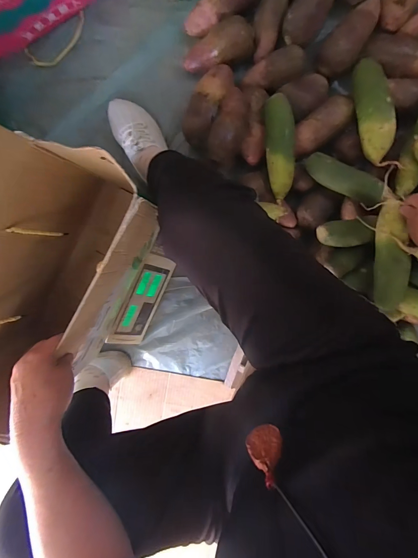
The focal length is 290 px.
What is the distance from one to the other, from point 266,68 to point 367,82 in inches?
7.59

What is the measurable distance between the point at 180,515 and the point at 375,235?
568mm

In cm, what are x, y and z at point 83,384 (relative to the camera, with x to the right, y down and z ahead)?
(-26.2, 21.9, 60.2)

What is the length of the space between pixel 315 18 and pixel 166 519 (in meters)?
0.89

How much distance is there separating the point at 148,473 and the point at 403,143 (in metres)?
0.76

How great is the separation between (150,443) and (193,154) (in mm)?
556

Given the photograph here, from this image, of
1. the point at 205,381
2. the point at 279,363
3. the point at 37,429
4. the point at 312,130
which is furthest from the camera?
the point at 205,381

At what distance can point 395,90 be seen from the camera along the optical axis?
585 mm

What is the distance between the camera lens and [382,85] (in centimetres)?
53.4

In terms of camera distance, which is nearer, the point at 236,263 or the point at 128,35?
the point at 236,263

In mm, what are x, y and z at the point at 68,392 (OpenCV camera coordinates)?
(-168, 134, 345)

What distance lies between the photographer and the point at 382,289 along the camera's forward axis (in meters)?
0.59

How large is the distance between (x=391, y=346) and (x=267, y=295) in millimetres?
193

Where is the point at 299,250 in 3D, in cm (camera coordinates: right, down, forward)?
(11.5, -3.6, 36.8)

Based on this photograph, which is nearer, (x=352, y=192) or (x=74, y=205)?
(x=74, y=205)

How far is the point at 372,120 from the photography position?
54.5cm

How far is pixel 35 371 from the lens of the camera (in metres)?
0.33

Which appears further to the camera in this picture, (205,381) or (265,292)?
(205,381)

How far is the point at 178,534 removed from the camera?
1.191ft

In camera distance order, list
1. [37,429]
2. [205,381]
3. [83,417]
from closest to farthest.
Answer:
1. [37,429]
2. [83,417]
3. [205,381]

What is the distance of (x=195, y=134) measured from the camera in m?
0.59

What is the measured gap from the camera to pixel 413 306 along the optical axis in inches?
22.47

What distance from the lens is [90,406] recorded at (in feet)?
1.85
